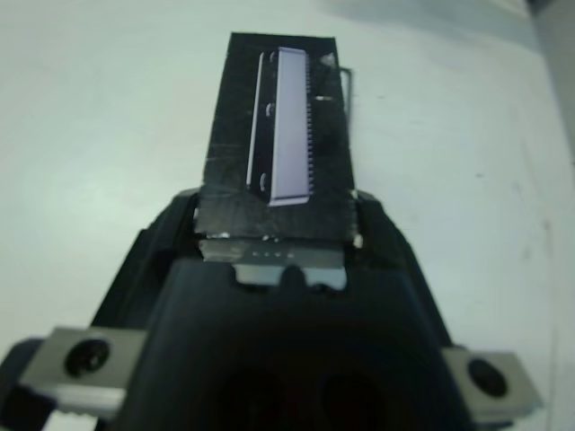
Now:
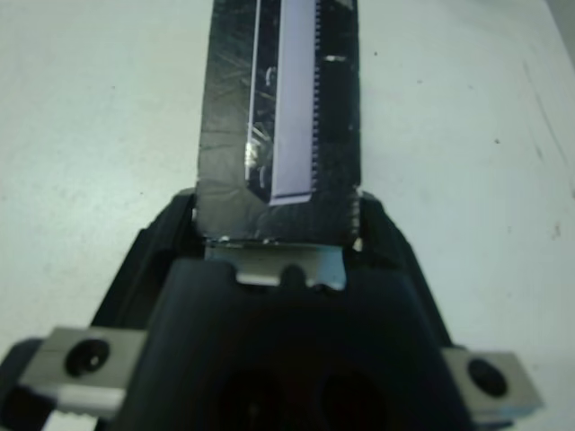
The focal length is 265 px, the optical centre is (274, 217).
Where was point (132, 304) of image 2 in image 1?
on the gripper
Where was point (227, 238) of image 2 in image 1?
moved
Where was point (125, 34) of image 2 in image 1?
[196, 81]
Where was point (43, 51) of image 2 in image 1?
[135, 91]
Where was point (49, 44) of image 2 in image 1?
[140, 86]
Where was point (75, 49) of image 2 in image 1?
[159, 92]
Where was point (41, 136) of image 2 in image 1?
[135, 157]
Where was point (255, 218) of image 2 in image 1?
moved
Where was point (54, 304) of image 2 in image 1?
hidden
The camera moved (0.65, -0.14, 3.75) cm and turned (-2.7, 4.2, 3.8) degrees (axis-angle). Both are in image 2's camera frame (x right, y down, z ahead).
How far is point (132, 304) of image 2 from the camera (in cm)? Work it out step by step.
Same point in image 1: it moves with the camera, so can't triangulate
Depth ≈ 6.3 cm
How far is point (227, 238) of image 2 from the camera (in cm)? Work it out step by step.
Same point in image 1: it moved, so can't triangulate
Depth ≈ 8.6 cm
